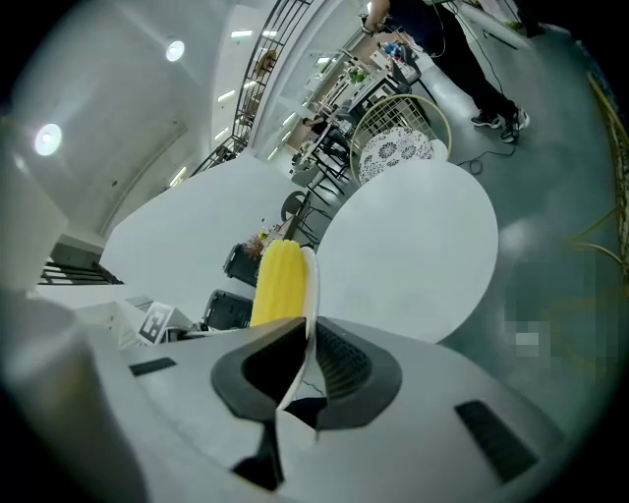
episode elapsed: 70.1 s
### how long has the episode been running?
The episode has been running for 70.1 s.

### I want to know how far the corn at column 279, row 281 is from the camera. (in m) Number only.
0.13

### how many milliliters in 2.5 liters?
2.5 liters is 2500 milliliters.

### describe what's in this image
A fisheye view of a gripper in a large indoor workspace, with a yellow object at its jaws, white tabletops, and people and furniture in the background.

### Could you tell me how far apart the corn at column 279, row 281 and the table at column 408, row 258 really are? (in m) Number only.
0.26

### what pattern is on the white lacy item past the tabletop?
Cut-out floral pattern

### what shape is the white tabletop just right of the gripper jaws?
Round

